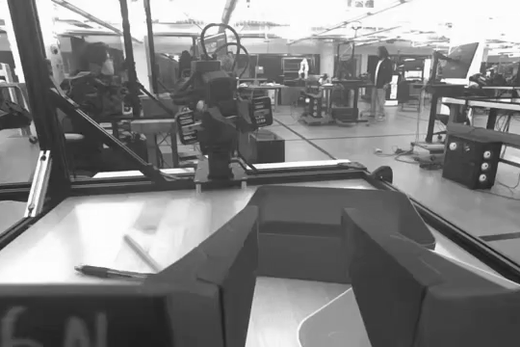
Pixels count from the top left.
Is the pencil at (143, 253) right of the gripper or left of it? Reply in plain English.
Relative to the end effector, the pencil at (143, 253) falls on the left.
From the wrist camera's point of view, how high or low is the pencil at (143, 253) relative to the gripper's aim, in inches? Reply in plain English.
Measured in the wrist cam image, the pencil at (143, 253)'s vertical distance from the end effector's aim line is 9.0 inches down.
